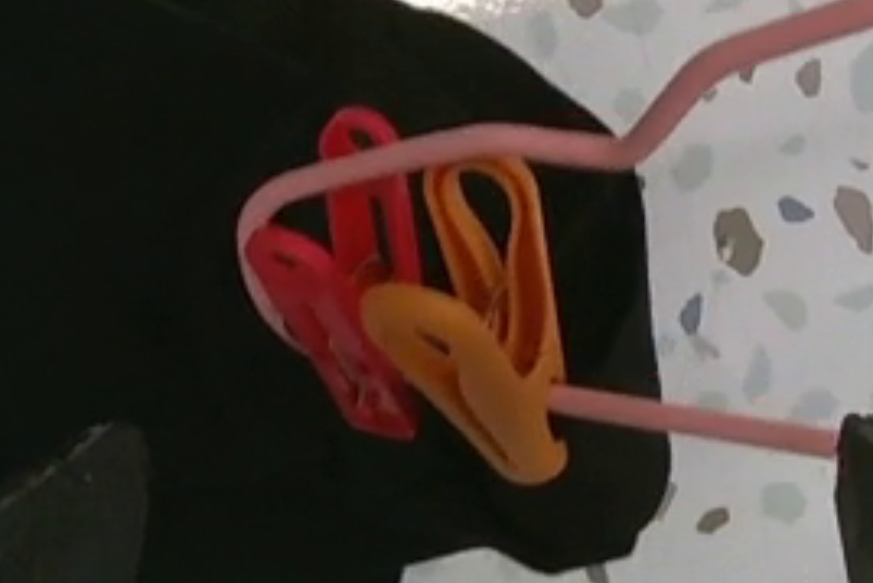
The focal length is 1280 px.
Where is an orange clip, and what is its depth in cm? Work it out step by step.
Position in the image: (473, 343)
Edges: (372, 341), (556, 315)
Size in the image = √((556 - 372)² + (341 - 315)²) = 186 px
True size ≈ 2.6 cm
Distance from the camera = focal length × true size / size in the image = 1280 × 2.6 / 186 = 17.9 cm
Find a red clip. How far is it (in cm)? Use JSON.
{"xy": [317, 284], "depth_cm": 18.4}
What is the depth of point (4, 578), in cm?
10.8
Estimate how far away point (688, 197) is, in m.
0.341
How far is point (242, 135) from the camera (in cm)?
27.6
